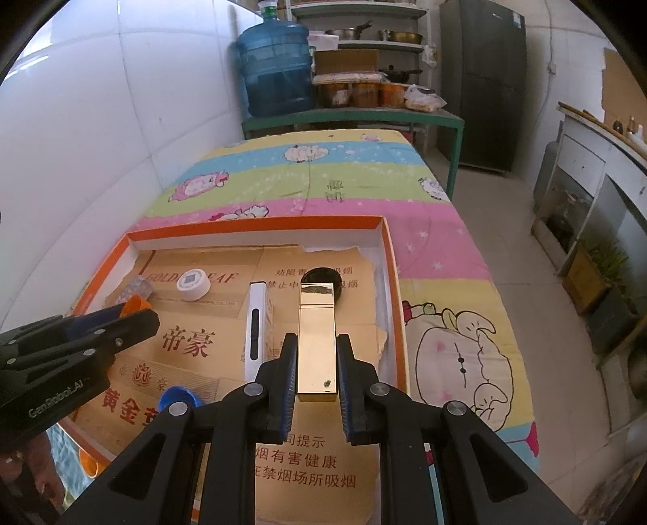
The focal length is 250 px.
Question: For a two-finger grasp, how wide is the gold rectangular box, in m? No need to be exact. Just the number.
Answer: 0.02

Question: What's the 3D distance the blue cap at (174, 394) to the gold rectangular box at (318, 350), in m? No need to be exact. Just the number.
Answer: 0.10

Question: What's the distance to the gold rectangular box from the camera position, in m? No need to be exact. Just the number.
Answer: 0.11

